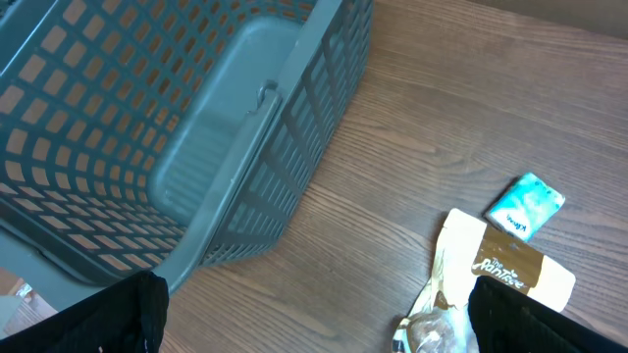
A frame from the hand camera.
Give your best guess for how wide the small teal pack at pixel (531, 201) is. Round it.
3 in
